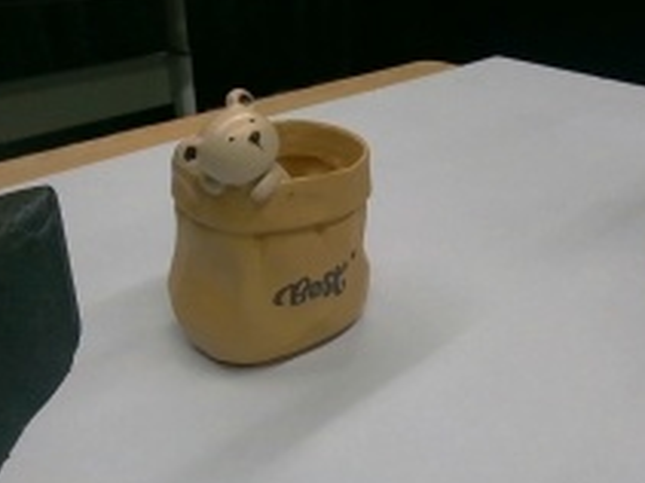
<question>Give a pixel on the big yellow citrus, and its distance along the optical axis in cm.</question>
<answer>I can't spot any big yellow citrus.</answer>
